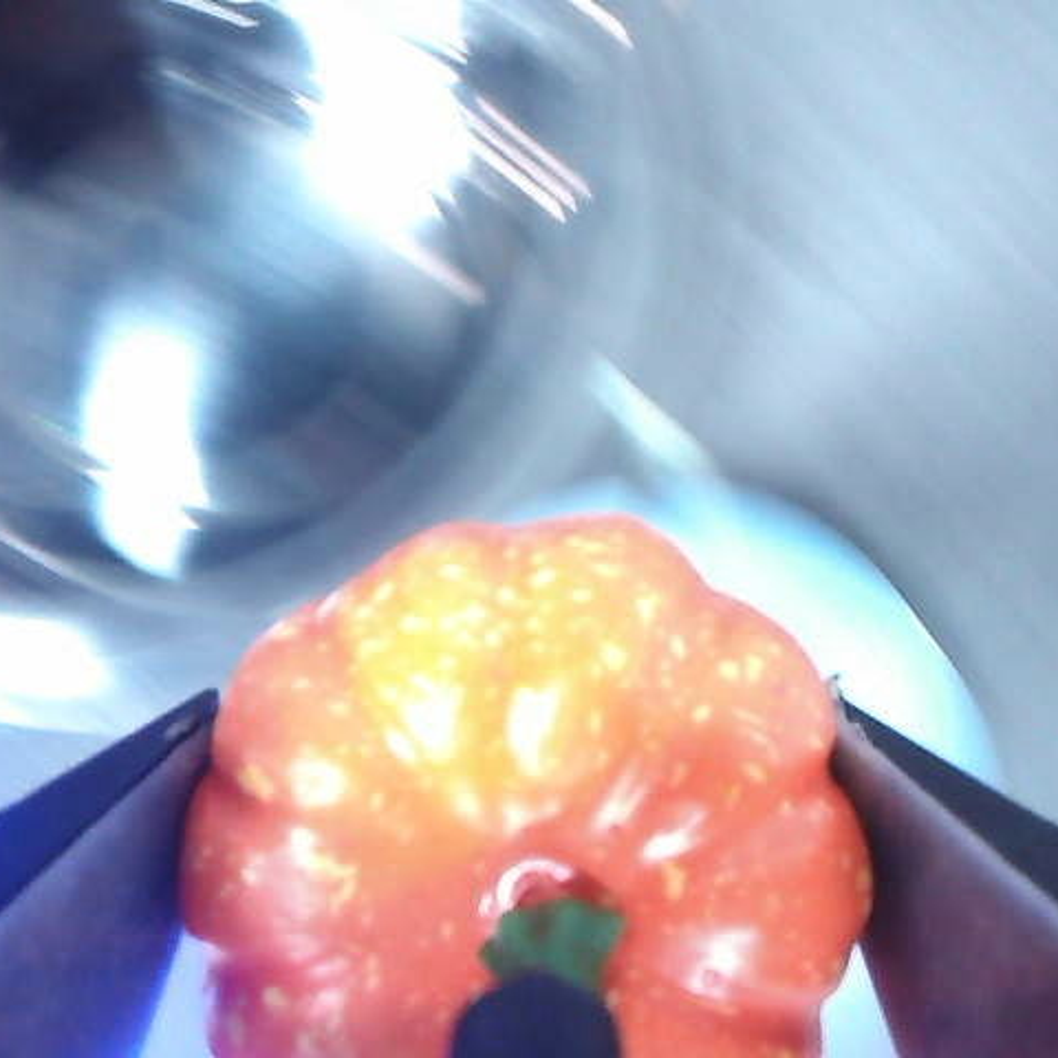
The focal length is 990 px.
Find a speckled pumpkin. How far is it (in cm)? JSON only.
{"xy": [525, 772], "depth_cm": 10.5}
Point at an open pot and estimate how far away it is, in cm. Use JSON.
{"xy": [219, 355], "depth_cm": 32.1}
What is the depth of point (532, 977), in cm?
8.4
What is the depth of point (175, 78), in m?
0.293
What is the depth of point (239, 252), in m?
0.317
